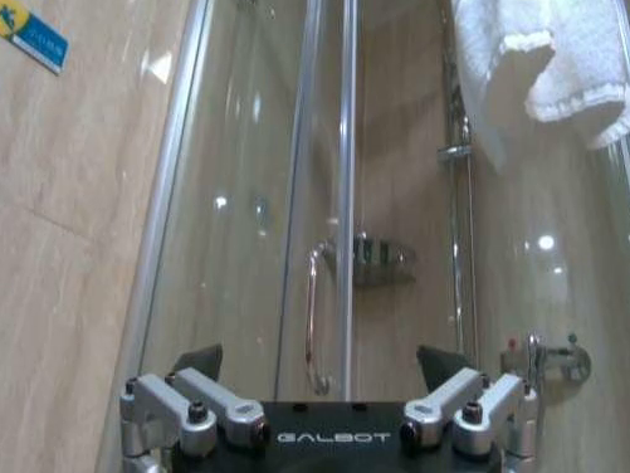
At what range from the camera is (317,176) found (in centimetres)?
61.7

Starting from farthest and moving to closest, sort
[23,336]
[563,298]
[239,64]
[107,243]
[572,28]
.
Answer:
[563,298] → [239,64] → [107,243] → [23,336] → [572,28]

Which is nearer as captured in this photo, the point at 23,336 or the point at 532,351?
the point at 23,336

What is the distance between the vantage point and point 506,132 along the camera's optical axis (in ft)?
1.74

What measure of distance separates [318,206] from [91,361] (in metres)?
0.46

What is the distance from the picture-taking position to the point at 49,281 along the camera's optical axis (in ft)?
2.20

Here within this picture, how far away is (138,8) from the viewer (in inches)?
34.48

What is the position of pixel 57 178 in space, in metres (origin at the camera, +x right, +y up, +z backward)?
(-0.458, 0.078, -0.701)

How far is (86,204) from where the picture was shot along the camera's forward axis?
73.5 cm

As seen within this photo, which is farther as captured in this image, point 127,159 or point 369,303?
point 369,303

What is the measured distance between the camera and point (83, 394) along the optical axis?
2.266 feet

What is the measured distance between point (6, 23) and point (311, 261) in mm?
611

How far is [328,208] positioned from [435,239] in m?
0.84

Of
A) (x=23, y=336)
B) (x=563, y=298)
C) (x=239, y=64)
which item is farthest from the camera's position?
(x=563, y=298)

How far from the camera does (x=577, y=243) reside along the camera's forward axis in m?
1.10

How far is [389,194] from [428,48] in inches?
18.18

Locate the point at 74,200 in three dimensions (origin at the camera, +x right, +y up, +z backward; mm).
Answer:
(-437, 49, -720)

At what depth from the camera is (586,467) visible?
96.6cm

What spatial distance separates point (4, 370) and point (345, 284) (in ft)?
1.74

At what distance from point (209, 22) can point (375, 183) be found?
0.79m

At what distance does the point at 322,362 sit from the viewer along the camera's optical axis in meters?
0.52

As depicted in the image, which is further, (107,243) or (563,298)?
(563,298)

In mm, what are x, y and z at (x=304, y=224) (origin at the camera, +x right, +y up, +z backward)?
(-16, 13, -594)
